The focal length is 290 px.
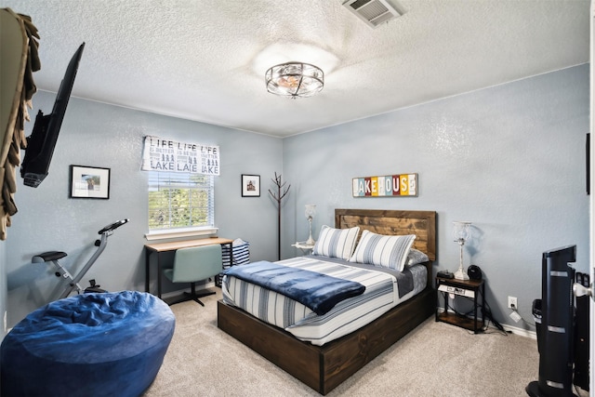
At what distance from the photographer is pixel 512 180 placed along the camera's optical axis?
117 inches

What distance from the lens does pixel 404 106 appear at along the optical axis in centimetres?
374

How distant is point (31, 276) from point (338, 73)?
3840mm

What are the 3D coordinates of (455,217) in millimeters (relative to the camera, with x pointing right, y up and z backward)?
(1827, -216, -3367)

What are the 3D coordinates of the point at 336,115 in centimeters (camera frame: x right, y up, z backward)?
(56, 119, -418)

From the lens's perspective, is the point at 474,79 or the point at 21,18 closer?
the point at 21,18

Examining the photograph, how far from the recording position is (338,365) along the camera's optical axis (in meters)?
2.14

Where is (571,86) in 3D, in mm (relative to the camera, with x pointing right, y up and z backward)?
(2504, 1020, -2656)

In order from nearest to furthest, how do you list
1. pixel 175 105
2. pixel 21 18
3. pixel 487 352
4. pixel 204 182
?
pixel 21 18, pixel 487 352, pixel 175 105, pixel 204 182

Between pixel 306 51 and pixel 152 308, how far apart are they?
7.89 feet

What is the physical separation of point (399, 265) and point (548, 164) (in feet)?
5.61

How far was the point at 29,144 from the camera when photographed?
3.34 ft

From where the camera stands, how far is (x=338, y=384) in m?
2.15

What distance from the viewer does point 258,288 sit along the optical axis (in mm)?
2654

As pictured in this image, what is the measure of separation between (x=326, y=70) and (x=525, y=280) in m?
2.84

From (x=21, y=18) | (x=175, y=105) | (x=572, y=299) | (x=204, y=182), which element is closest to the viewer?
(x=21, y=18)

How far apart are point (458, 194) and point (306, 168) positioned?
2.50 meters

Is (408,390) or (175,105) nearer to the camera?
(408,390)

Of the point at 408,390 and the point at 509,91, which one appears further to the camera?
the point at 509,91

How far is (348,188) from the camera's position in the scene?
445cm

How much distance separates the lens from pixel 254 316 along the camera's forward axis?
2689mm

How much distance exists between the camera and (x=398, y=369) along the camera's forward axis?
233 cm

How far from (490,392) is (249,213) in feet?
12.7
